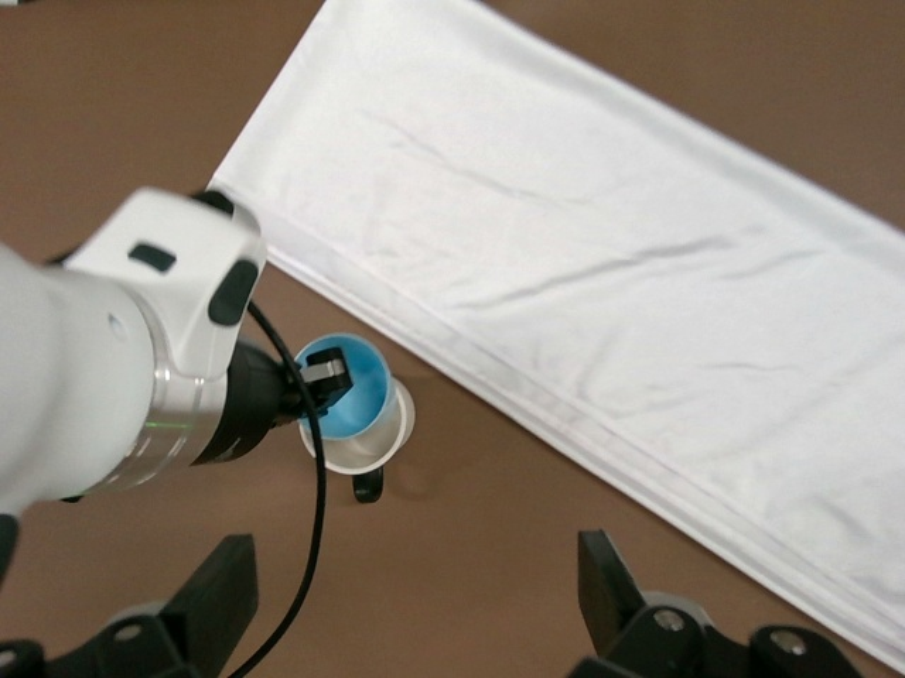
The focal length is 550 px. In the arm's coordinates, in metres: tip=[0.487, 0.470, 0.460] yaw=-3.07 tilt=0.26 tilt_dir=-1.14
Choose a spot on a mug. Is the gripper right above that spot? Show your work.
Mug: pixel (379, 449)
Going straight down, the gripper lands at: (478, 448)
Gap right in the picture ~ -0.083 m
Gap up in the picture ~ 0.005 m
Picture right, in the arm's axes = (cos(yaw), sin(yaw)) = (cos(-3.07), sin(-3.07)) = (-0.997, -0.072)
Picture up, in the arm's axes = (-sin(yaw), cos(yaw)) = (0.072, -0.997)
Move = gap right * picture right + gap up * picture up = -0.083 * (-0.997, -0.072) + 0.005 * (0.072, -0.997) = (0.083, 0.001) m
New position = tip + move = (0.487, 0.470) + (0.083, 0.001) = (0.570, 0.471) m
Length of the move = sqrt(0.083**2 + 0.001**2) = 0.083 m
Lined up (within 0.02 m)? 0.083 >= 0.02, so no
